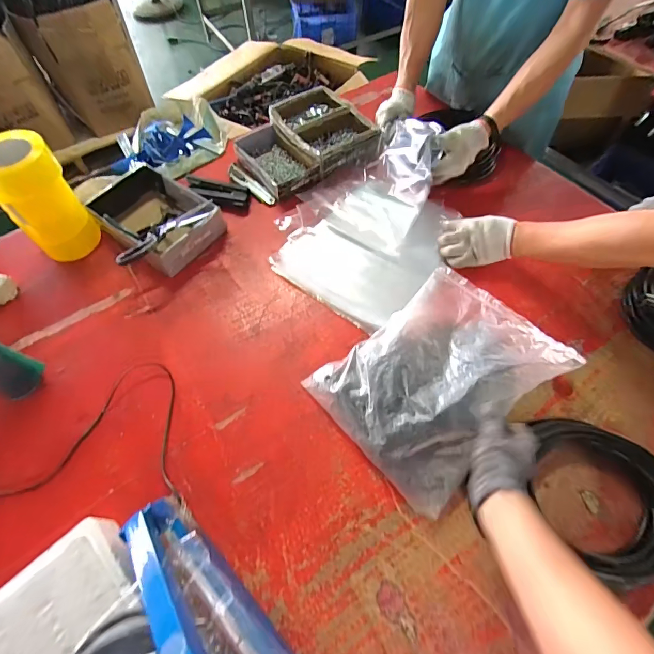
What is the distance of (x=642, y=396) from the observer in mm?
646

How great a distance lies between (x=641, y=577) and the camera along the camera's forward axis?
49.3 centimetres

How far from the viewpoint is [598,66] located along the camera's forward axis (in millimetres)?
1692

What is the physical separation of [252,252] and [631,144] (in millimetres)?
1953

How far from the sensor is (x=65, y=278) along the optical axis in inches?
31.21

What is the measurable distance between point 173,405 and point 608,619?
59.8cm

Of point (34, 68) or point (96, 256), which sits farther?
point (34, 68)

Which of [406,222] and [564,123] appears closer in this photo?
[406,222]

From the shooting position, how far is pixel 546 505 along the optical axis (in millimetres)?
571

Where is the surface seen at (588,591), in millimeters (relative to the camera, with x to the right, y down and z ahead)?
(215, 218, 321)

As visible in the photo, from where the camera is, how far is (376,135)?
35.26 inches

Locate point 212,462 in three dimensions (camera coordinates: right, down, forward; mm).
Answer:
(-180, 212, 613)

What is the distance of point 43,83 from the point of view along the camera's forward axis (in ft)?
5.121

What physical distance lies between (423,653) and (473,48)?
110.0 cm

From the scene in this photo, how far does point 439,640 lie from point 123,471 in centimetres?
50.4

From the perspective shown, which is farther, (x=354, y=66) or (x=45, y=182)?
(x=354, y=66)

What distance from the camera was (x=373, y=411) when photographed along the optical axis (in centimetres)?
59.2

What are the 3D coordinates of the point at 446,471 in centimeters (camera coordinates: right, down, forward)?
(17.2, 20.9, 56.3)

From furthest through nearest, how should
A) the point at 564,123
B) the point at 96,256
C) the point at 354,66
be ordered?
1. the point at 564,123
2. the point at 354,66
3. the point at 96,256

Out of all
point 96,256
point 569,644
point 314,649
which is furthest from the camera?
point 96,256

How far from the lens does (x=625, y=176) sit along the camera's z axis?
1.832 metres

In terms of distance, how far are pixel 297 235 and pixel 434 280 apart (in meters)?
0.302

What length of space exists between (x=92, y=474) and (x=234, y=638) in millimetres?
330
